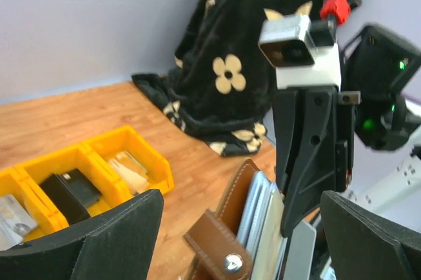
gripper tip distance to the card holder near (229, 254) (inches): 1.3
